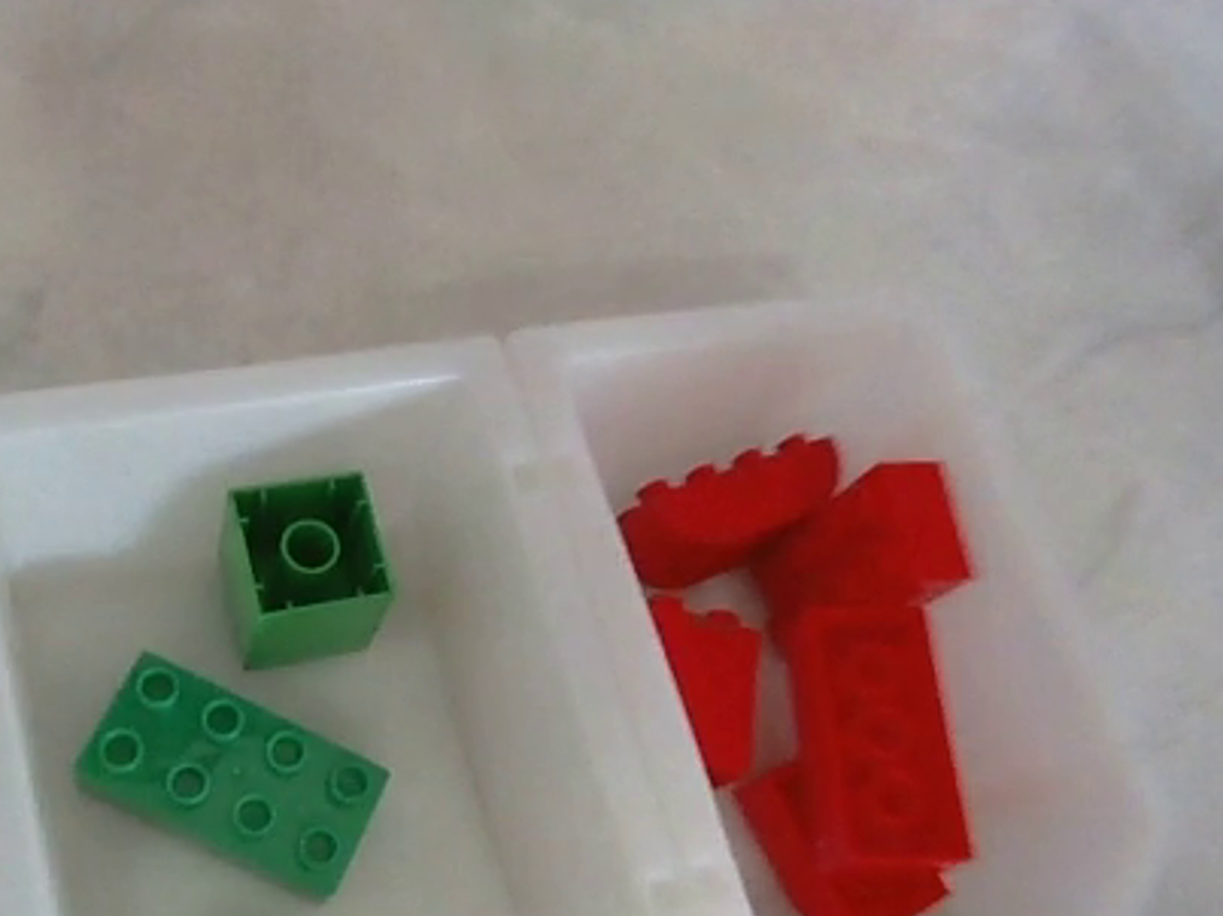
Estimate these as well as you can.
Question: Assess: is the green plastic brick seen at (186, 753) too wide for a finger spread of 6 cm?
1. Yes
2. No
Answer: 2

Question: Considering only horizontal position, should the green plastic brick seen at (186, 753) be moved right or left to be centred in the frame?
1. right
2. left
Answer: 1

